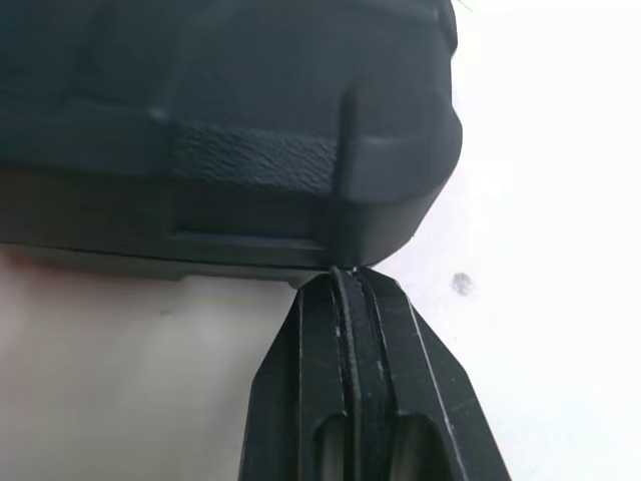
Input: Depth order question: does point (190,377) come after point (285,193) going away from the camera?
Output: yep
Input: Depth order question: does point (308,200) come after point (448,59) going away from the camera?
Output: nope
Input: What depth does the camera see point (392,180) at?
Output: roughly 2.7 inches
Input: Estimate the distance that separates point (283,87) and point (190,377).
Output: roughly 3.0 inches
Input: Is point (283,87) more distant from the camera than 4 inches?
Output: nope
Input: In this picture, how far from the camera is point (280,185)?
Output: roughly 2.5 inches
